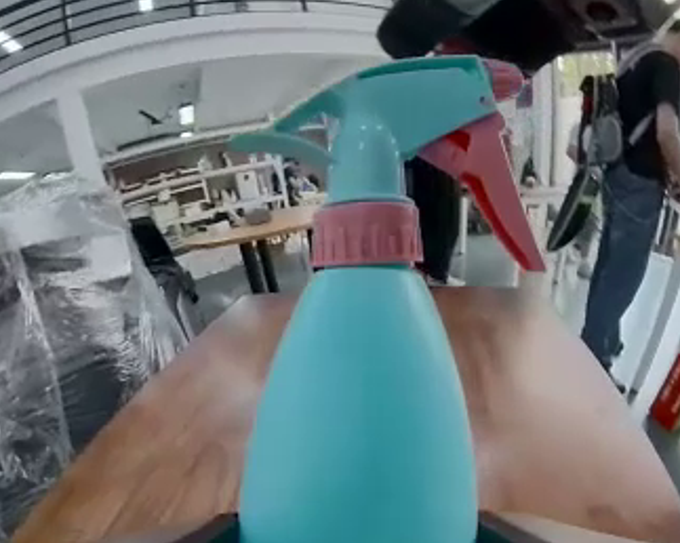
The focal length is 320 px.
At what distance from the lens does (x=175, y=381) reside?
38.4 cm

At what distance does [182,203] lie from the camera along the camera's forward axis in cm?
364.0

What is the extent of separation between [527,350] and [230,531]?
400 millimetres

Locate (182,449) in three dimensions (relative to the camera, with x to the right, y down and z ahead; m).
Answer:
(-0.160, 0.166, 0.262)

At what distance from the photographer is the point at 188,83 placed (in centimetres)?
344.7

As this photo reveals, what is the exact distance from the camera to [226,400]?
333 mm

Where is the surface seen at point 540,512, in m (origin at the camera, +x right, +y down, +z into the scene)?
(0.147, 0.165, 0.159)

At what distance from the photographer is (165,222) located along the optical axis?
11.152 feet

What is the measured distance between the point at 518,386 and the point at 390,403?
0.316 meters

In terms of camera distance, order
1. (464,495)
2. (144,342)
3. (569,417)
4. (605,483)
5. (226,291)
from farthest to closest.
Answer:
(226,291) > (144,342) > (569,417) > (605,483) > (464,495)

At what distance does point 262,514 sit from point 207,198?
4.094 meters

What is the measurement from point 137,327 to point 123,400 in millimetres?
141

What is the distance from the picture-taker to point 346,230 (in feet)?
0.234

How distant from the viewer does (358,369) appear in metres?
0.059

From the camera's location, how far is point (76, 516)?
0.596 ft

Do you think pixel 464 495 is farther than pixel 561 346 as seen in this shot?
No

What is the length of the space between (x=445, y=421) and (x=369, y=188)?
0.178 ft

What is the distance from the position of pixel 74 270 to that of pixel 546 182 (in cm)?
427.2

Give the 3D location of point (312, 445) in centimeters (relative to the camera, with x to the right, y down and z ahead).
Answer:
(-0.6, 3.3, 5.5)

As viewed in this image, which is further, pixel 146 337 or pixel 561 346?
pixel 146 337

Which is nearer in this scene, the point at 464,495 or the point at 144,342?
the point at 464,495

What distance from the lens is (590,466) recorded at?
0.185 metres

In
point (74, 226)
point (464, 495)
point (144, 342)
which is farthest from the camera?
point (144, 342)
